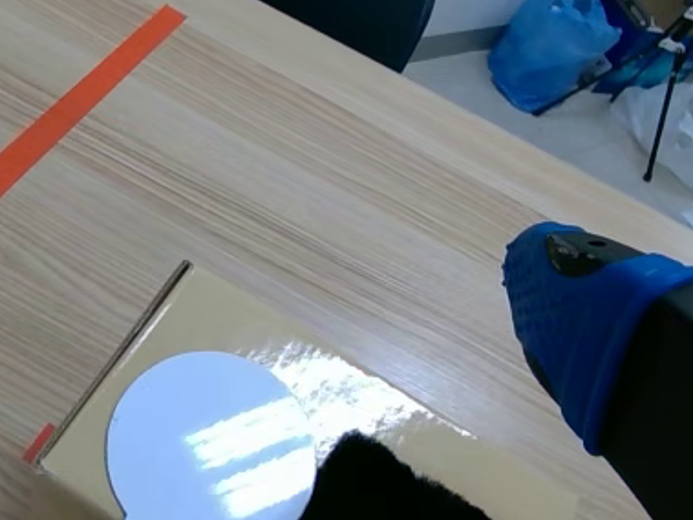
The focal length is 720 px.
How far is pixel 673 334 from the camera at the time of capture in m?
0.085

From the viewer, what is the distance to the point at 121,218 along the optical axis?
399 mm

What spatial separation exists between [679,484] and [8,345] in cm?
32.2

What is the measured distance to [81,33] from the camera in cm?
47.0

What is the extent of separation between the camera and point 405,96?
1.806 ft

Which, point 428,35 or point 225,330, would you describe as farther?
point 428,35

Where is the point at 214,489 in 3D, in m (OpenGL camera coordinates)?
(-0.042, -0.073, -0.230)

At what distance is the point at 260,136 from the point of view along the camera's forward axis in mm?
473

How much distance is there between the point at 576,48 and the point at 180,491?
1701mm

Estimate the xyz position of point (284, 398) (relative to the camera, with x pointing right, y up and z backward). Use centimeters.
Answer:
(-2.2, -4.9, -25.6)

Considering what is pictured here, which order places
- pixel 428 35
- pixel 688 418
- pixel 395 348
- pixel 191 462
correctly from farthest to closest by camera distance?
pixel 428 35 > pixel 395 348 > pixel 191 462 > pixel 688 418

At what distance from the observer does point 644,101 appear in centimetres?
184.0

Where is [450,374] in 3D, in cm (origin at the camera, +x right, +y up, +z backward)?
(5.9, -6.5, -42.1)

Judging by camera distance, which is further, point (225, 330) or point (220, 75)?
point (220, 75)

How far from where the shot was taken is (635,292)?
0.089m

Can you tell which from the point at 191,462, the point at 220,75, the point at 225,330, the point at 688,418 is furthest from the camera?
the point at 220,75

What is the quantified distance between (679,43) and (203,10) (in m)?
1.460

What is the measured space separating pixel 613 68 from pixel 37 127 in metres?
1.707

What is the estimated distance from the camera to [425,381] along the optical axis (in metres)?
0.412

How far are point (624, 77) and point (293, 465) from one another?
1.862 meters

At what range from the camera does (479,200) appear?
1.677 feet

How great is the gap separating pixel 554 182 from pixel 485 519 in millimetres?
349

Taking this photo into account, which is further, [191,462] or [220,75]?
[220,75]
